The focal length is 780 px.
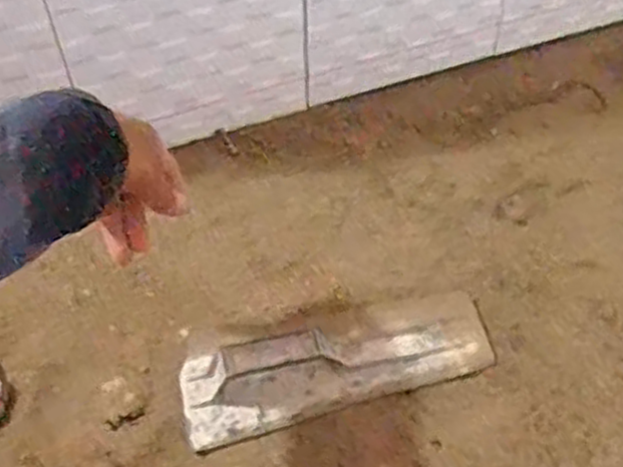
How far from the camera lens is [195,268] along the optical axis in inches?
32.73

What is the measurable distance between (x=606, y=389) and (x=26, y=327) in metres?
0.566

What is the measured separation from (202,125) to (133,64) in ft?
0.391

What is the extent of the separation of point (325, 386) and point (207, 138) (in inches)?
13.54

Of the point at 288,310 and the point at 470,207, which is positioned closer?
the point at 288,310

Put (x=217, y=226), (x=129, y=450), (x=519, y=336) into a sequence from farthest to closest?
(x=217, y=226)
(x=519, y=336)
(x=129, y=450)

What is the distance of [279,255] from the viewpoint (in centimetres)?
83.1

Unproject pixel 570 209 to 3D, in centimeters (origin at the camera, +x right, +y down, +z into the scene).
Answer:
(28.5, -2.6, 86.5)

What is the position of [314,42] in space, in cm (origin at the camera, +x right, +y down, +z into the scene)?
(0.3, -21.2, 87.2)

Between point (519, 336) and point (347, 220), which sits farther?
point (347, 220)

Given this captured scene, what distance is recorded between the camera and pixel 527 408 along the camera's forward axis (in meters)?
0.728

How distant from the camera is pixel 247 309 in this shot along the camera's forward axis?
31.14 inches

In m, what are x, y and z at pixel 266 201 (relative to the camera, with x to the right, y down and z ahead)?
(-0.051, -0.036, 0.882)

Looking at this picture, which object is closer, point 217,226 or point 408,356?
point 408,356

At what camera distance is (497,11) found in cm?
94.4

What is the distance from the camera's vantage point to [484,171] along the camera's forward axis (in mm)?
899

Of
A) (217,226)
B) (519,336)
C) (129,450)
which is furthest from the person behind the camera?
(217,226)

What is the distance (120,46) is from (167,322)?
0.929 feet

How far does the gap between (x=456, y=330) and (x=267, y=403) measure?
19.8cm

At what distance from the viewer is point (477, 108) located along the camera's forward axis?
37.61 inches

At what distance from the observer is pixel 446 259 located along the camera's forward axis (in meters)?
0.822

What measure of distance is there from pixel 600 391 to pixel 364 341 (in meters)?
0.225

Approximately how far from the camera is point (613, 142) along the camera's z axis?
931mm
